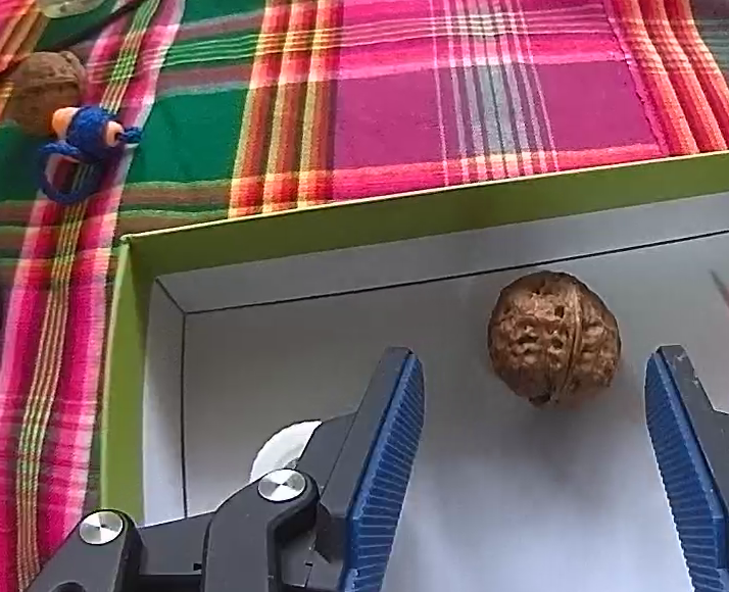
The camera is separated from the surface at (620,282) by 146 millimeters.
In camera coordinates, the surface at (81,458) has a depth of 148 millimeters.
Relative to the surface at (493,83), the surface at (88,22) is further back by 50 millimeters.
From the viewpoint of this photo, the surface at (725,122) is 166 millimeters away.
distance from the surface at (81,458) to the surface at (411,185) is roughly 116 millimeters
